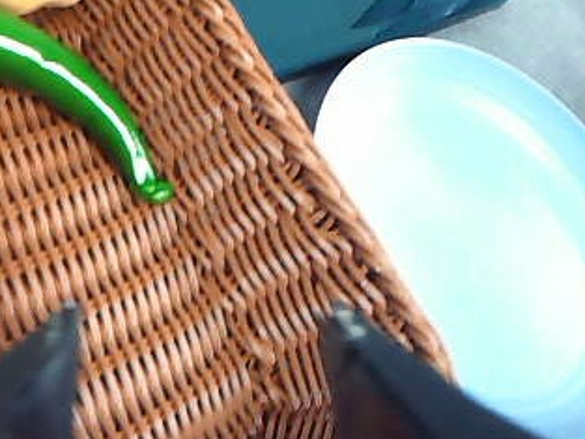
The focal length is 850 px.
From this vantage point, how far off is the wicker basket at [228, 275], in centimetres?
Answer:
32.3
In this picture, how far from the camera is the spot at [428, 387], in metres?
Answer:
0.092
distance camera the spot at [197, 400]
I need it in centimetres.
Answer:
11.4
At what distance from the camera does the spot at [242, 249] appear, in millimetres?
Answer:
320
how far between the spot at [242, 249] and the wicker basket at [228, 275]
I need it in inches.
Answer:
0.5
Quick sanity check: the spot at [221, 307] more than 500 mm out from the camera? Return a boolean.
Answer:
False
